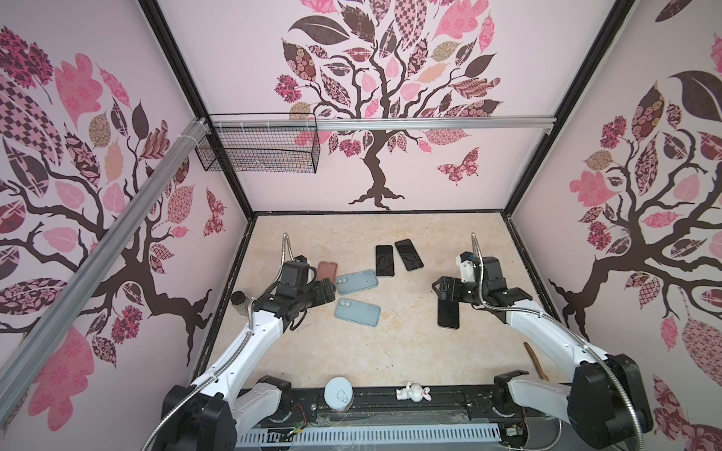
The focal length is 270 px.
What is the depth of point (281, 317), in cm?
55.7
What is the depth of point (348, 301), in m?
0.96
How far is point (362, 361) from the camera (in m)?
0.83
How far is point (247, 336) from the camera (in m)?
0.50
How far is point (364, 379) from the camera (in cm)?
80.3
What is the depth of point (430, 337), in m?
0.88
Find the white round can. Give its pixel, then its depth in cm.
(339, 395), 72.1 cm
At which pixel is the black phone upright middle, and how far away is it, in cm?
(384, 254), 109.2 cm
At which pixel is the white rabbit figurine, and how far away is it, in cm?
(414, 392), 74.6 cm
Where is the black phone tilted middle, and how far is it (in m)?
(407, 252), 1.083 m
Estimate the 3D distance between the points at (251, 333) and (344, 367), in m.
0.41
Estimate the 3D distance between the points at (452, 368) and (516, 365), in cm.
19.6
